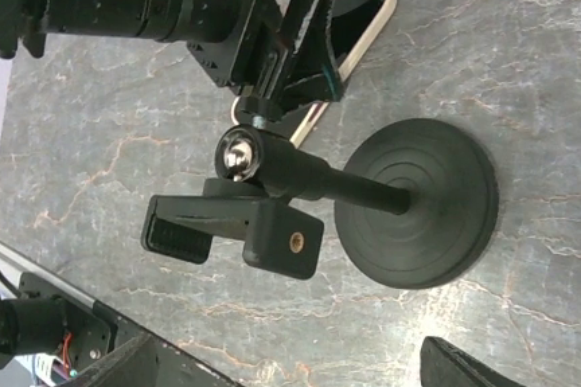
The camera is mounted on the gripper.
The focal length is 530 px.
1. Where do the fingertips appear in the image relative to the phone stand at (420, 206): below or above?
Below
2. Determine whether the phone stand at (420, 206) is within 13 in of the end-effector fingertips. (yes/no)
Yes
